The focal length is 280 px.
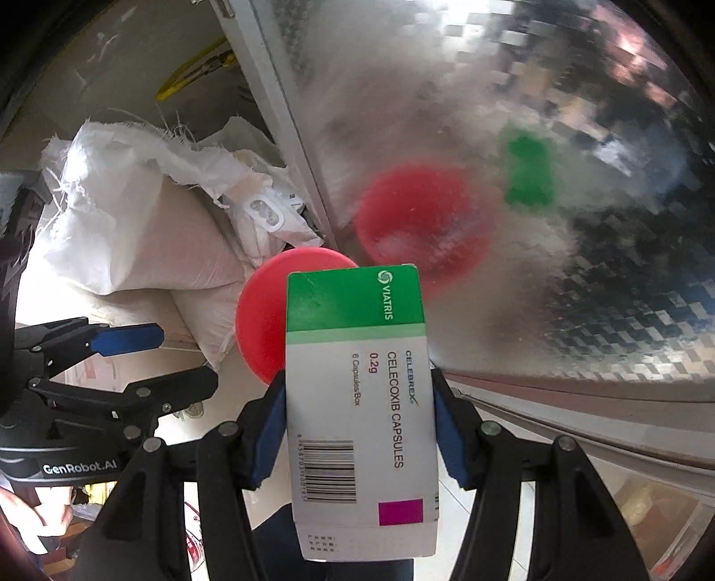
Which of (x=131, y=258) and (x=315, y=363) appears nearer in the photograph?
(x=315, y=363)

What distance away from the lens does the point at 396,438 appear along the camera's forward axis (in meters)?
0.086

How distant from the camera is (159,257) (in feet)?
0.977

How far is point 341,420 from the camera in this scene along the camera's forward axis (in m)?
0.090

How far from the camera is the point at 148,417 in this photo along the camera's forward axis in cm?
8.0

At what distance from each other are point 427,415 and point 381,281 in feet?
0.176

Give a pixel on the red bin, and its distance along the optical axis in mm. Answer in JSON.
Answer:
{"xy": [259, 322], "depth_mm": 424}

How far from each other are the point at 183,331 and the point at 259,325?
0.190 m

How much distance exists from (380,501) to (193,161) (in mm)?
347

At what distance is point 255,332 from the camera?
41.1 centimetres

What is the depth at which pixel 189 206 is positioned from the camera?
0.340 metres

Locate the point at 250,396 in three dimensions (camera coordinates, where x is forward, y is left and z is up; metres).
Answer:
(0.590, 0.262, -0.221)

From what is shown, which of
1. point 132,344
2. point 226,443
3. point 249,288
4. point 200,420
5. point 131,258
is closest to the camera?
point 226,443

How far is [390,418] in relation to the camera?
0.292ft

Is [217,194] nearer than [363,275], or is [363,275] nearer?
[363,275]

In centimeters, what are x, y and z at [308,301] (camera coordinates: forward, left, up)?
(10.6, 2.0, 0.1)

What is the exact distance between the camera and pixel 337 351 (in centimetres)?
9.8

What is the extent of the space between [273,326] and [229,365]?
0.255 meters
